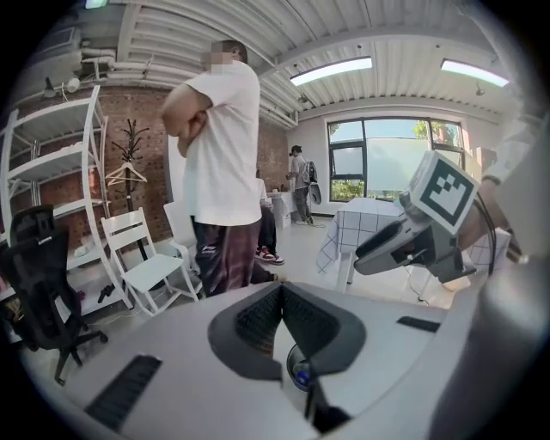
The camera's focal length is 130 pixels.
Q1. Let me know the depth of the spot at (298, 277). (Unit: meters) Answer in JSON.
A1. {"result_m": 1.25}

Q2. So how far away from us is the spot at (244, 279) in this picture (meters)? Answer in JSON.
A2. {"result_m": 0.52}

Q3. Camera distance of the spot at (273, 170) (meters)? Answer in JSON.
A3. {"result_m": 3.12}

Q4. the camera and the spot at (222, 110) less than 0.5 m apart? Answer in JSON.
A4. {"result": true}

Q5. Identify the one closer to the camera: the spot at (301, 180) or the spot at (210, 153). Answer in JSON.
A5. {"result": "spot at (210, 153)"}

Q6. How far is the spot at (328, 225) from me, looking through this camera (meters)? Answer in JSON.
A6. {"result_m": 2.71}

